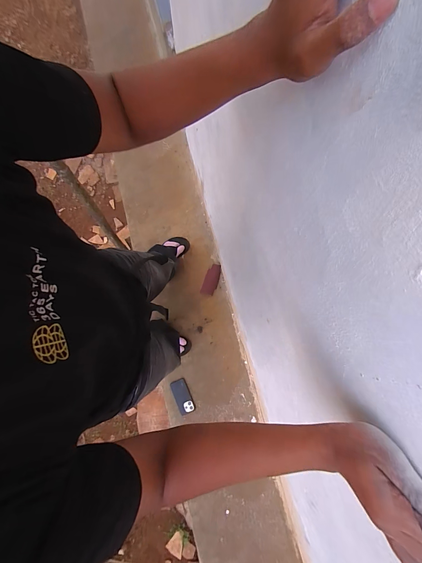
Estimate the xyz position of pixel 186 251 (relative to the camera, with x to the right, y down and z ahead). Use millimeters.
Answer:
(-139, -174, 1596)

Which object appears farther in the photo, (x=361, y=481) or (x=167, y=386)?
(x=167, y=386)

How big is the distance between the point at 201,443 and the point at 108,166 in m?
2.47

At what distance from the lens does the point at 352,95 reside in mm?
211

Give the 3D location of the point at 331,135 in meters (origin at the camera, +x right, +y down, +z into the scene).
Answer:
(0.108, -0.131, 0.251)

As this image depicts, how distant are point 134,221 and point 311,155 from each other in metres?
1.54

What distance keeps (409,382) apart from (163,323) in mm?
1328

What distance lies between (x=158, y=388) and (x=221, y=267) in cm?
82.8

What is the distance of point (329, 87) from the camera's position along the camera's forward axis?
234 millimetres

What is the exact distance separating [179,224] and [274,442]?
1409mm

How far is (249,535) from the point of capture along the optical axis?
4.430 ft

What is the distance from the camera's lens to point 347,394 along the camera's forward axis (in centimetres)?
36.1

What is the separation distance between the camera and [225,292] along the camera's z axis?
1.54 metres

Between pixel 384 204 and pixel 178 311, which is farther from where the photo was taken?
pixel 178 311

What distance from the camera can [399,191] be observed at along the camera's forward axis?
194 millimetres

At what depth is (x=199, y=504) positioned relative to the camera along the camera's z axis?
1.36 m

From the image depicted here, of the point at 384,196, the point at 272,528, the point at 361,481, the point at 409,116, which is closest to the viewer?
the point at 409,116

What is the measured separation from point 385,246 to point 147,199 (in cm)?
170.8

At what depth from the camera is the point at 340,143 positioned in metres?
0.24

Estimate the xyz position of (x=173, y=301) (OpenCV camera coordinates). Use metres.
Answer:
(-0.217, 0.114, 1.602)

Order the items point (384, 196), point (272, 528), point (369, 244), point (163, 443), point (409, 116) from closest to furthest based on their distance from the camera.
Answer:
point (409, 116)
point (384, 196)
point (369, 244)
point (163, 443)
point (272, 528)

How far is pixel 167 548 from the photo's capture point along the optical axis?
65.20 inches

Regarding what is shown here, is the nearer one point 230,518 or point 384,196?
point 384,196
